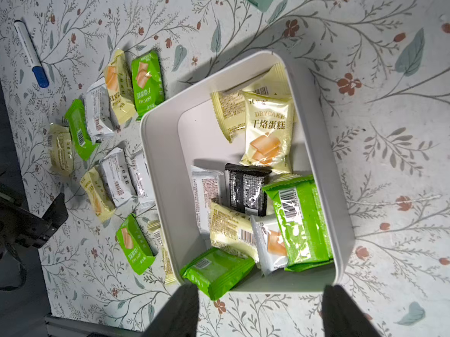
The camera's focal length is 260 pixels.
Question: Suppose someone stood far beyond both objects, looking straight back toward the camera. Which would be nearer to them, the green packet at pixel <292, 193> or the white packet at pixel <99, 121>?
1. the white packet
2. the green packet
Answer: 1

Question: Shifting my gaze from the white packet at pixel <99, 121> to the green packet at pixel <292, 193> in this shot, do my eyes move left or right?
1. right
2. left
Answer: 1

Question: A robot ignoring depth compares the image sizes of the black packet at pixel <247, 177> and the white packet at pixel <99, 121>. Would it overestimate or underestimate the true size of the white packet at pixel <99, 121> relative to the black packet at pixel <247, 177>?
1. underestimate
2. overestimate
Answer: 1

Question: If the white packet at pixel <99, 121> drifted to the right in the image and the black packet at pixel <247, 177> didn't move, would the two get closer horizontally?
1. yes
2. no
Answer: 1

